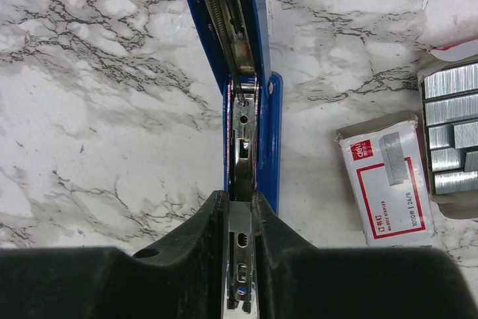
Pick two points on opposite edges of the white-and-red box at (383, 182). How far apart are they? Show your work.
Actual span ≈ 3.6 cm
Edge pixels: (353, 189), (423, 173)
Apparent span = √((423 - 353)² + (189 - 173)²) = 72 px
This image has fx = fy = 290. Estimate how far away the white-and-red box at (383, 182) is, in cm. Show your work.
Distance = focal length × actual span / apparent span = 290 × 3.6 / 72 = 14.5 cm
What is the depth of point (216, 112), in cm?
17.5
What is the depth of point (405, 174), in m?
0.148
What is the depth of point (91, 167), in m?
0.210
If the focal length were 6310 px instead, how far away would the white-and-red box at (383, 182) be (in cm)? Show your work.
Distance = focal length × actual span / apparent span = 6310 × 3.6 / 72 = 315.5 cm
